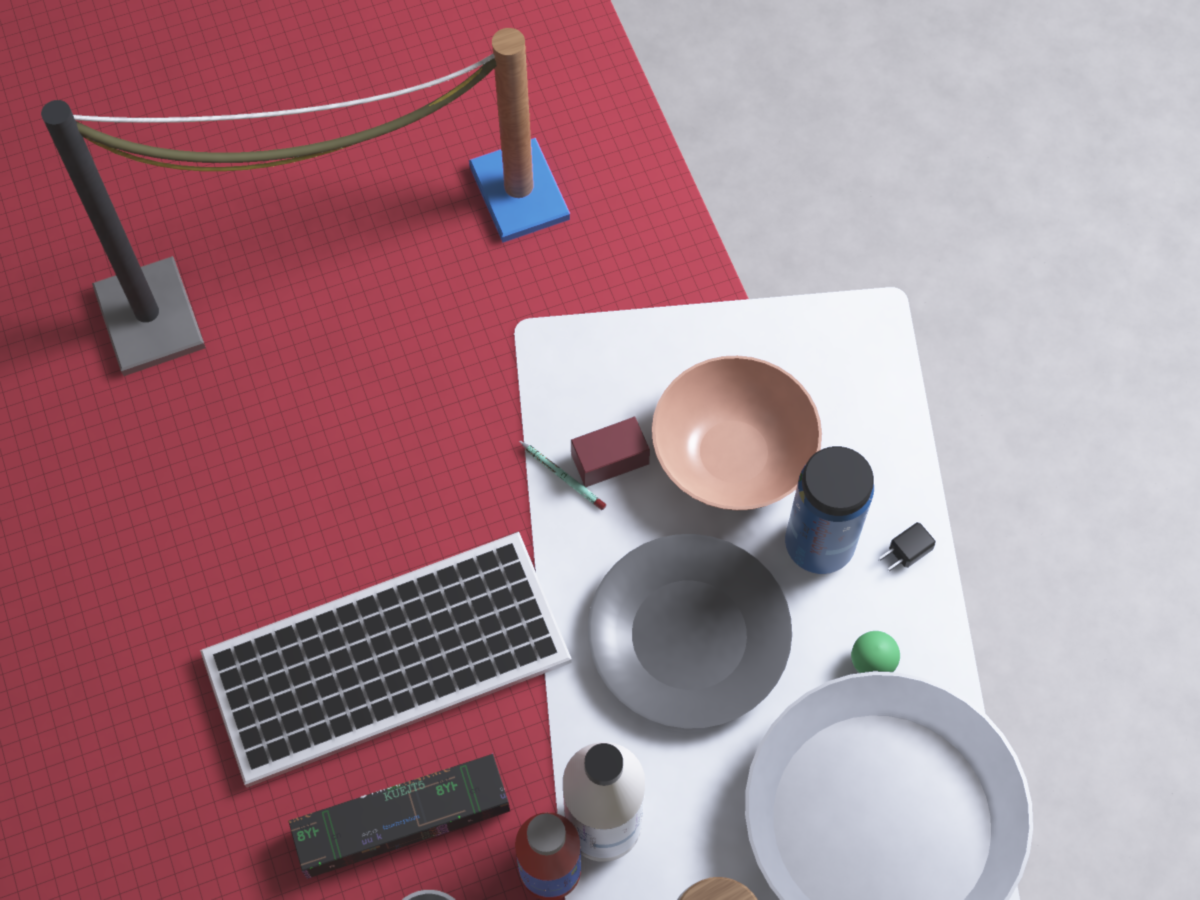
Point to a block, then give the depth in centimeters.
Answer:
[610, 451], 173.3 centimeters

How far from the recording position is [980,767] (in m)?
1.636

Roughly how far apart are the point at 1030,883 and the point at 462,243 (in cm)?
117.7

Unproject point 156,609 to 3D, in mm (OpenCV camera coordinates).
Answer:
(-399, 143, 1710)

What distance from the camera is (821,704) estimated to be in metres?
1.641

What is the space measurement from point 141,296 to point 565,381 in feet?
1.321

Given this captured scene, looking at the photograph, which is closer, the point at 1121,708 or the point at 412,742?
the point at 412,742

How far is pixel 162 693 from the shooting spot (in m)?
1.678

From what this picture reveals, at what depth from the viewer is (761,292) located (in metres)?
2.800

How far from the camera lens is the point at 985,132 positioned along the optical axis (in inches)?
114.72

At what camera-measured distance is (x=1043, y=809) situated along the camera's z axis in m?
2.484

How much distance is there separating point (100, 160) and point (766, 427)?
720 mm

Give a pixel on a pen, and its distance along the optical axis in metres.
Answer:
(564, 476), 1.753 metres

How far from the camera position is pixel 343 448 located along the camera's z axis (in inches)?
69.89

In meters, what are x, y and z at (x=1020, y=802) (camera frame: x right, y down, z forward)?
(0.353, 0.296, 1.598)

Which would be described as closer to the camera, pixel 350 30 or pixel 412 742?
pixel 412 742

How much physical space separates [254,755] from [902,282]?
1477 millimetres

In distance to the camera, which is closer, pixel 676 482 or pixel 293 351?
pixel 676 482

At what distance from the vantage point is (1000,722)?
253.2 centimetres
